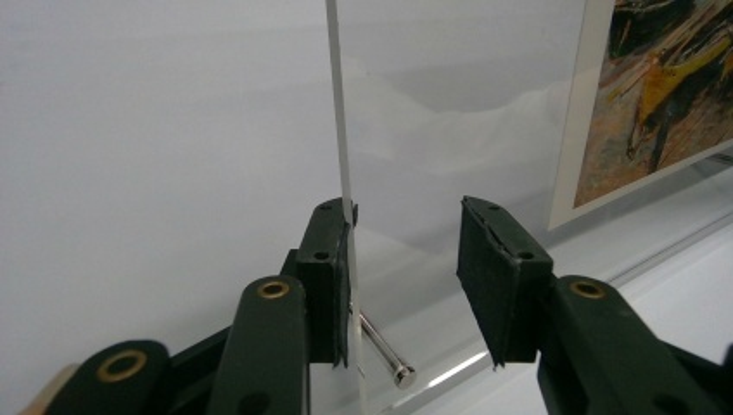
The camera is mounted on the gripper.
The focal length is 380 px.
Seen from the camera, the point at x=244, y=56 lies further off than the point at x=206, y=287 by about 117 mm.
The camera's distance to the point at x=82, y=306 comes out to 146 mm.
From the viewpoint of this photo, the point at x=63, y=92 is 221 mm away.
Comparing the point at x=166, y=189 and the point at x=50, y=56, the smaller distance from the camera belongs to the point at x=166, y=189.
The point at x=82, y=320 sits 143 mm from the camera.
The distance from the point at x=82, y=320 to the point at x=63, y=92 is 154 mm.
